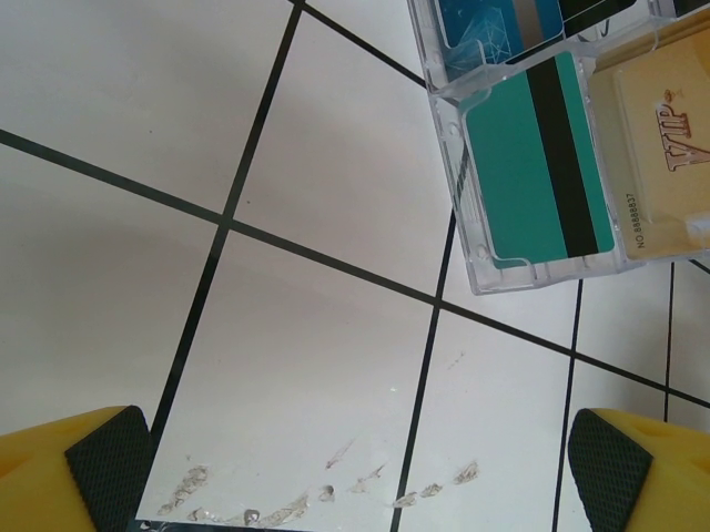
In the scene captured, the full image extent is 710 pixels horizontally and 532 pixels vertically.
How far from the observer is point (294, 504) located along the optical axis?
15.6cm

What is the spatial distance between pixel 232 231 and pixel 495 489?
167mm

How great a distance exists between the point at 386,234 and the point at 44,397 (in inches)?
5.21

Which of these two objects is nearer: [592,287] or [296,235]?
[296,235]

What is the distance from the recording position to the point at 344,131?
0.607 ft

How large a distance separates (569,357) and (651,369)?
0.275 ft

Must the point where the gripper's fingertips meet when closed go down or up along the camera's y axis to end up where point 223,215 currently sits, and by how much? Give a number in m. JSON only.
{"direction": "up", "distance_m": 0.053}

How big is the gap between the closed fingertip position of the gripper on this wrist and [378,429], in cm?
8.9

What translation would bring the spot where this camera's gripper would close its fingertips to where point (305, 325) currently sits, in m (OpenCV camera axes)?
(-0.019, -0.013, 0.073)

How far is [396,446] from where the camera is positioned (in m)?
0.180

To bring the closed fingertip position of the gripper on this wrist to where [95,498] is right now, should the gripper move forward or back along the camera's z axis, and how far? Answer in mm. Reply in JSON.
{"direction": "back", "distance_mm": 18}

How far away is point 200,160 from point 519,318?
168 millimetres

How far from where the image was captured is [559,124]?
185 mm

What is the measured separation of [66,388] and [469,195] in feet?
0.583

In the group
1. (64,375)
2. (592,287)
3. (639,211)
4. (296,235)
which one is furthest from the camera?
(592,287)

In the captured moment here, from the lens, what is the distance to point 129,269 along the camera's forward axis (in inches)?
5.47

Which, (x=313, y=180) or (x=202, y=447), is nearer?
(x=202, y=447)

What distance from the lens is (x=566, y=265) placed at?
0.191 meters

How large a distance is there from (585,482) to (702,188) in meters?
0.151

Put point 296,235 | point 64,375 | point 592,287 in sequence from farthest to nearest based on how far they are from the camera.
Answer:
point 592,287 > point 296,235 > point 64,375

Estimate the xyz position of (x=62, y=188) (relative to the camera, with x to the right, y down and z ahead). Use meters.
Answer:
(-0.088, -0.024, 0.132)

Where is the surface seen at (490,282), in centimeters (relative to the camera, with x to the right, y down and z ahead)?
(6.6, 0.6, 20.8)

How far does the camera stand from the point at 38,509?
63 mm

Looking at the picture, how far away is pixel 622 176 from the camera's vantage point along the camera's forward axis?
0.631 ft

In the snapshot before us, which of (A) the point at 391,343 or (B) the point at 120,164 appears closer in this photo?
(B) the point at 120,164

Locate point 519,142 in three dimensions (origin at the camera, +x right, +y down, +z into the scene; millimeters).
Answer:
(75, -57, 196)

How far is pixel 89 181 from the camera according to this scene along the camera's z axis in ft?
0.447
